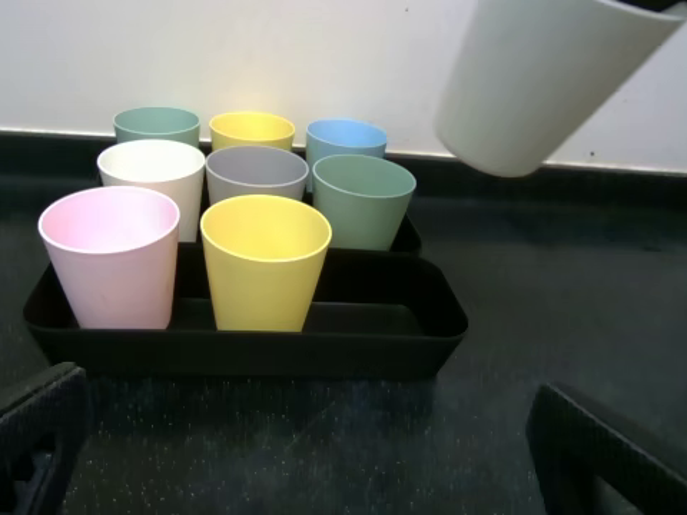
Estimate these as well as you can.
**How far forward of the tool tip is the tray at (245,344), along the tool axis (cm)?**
14.1 centimetres

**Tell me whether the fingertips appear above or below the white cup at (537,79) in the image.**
below

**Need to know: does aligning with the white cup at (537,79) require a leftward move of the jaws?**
no

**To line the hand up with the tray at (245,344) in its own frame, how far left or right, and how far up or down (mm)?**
left 32 millimetres and down 87 millimetres

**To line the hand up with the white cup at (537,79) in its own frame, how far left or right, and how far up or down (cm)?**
right 9.1 centimetres and up 5.7 centimetres

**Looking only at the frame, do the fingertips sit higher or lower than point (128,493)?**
higher

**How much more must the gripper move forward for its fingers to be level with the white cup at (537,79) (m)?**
0.129 metres

